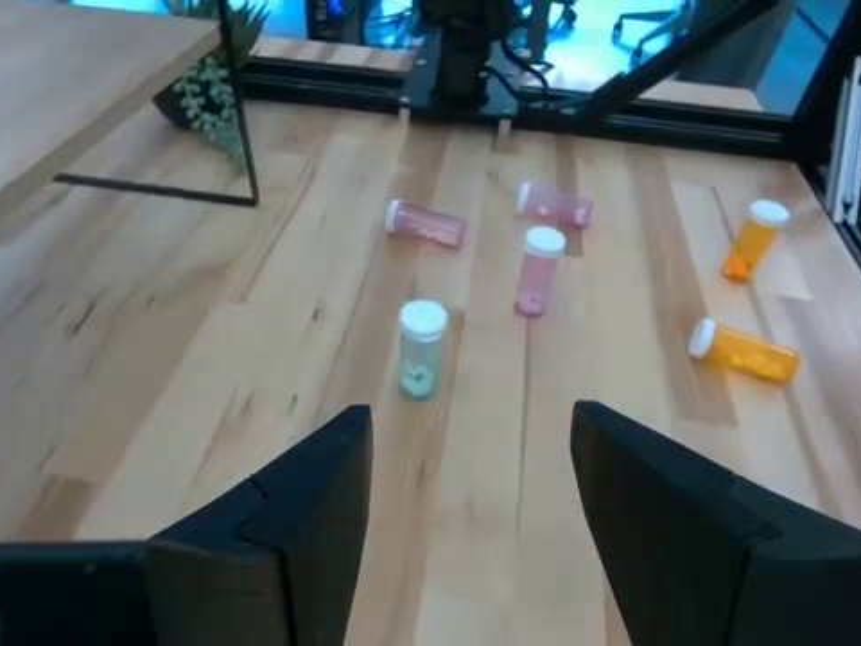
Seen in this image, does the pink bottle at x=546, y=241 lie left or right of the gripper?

Right

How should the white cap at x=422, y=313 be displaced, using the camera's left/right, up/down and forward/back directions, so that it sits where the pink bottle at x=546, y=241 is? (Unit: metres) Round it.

0.08 meters to the right; 0.05 meters up; 0.05 meters forward

